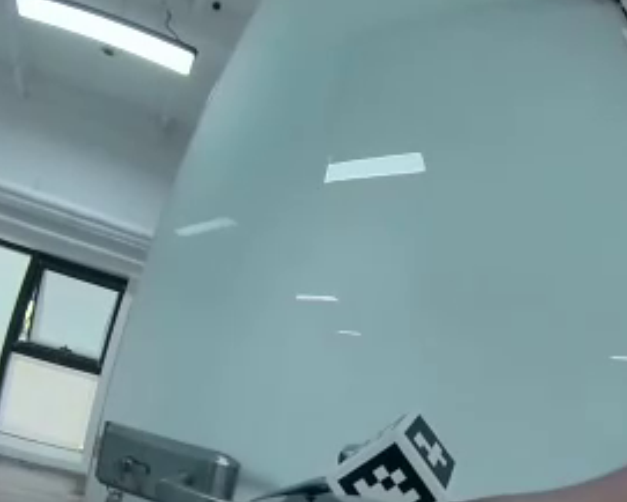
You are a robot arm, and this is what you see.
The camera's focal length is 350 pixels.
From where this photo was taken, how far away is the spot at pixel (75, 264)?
2.66 metres.

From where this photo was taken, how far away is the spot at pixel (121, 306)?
2.64 metres.

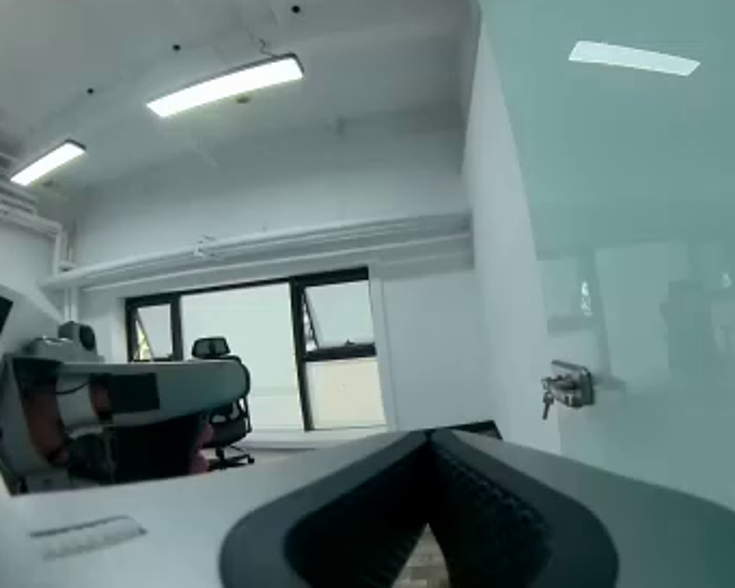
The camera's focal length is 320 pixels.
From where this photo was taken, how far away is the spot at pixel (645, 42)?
0.21 metres.

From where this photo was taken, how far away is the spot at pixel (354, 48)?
2.12 metres.

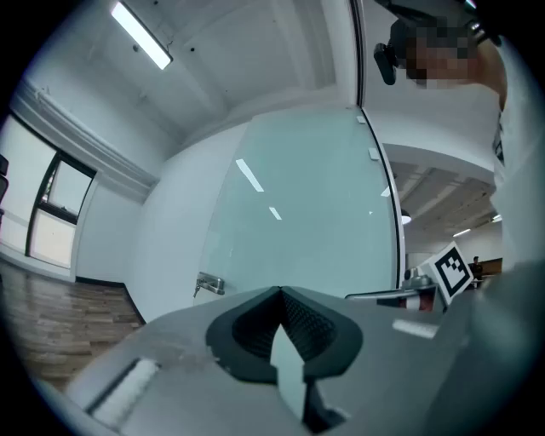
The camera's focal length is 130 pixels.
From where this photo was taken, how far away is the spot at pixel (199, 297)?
0.55 metres.

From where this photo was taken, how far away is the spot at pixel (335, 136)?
0.60 metres.

